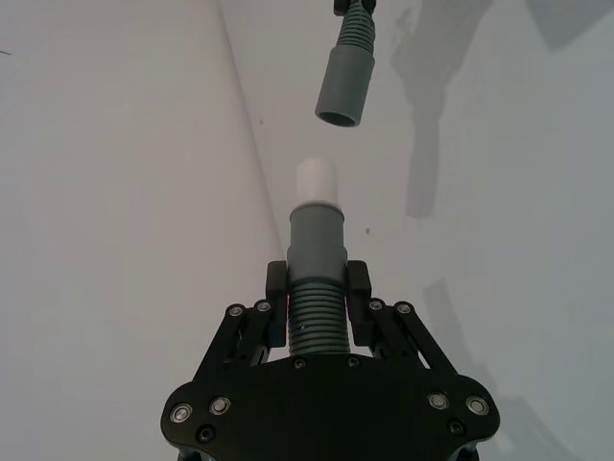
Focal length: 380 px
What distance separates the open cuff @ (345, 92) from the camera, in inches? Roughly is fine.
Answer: Approx. 7 inches.
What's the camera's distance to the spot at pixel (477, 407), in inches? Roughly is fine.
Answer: Approx. 4 inches.
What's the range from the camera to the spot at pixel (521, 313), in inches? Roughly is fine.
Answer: Approx. 8 inches.
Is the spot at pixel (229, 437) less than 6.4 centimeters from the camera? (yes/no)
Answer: No.
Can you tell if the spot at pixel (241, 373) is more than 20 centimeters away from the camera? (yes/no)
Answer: No.
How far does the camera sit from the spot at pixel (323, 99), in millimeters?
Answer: Approx. 192 millimeters.
